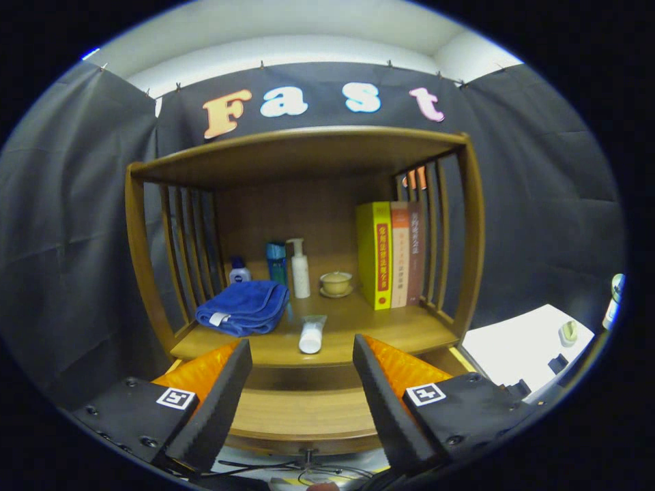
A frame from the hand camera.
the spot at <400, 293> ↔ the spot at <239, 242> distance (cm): 45.0
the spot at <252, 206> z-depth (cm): 58.7
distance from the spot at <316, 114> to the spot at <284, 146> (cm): 64.3
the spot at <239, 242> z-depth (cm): 59.7
